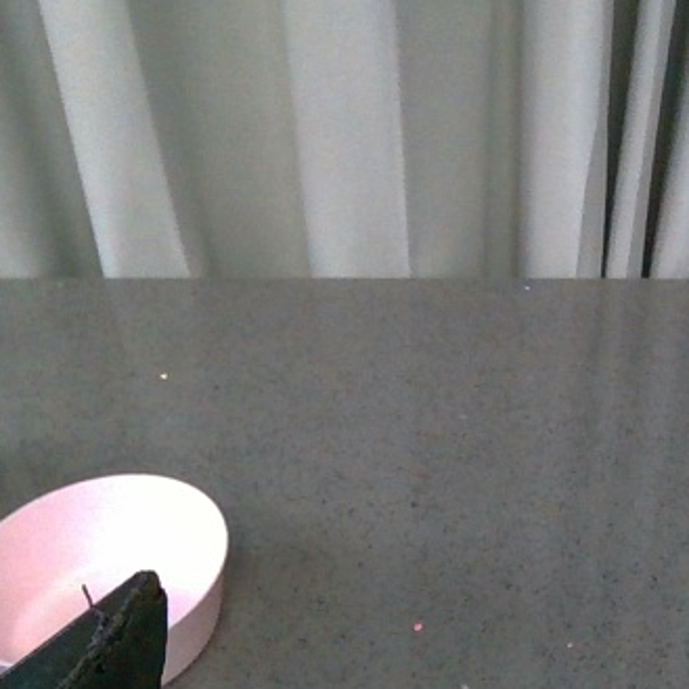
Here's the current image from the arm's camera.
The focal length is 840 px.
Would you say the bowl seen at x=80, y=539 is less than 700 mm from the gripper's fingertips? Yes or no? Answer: Yes.
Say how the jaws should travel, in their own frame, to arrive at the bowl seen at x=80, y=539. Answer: Left 191 mm, down 197 mm, forward 252 mm.
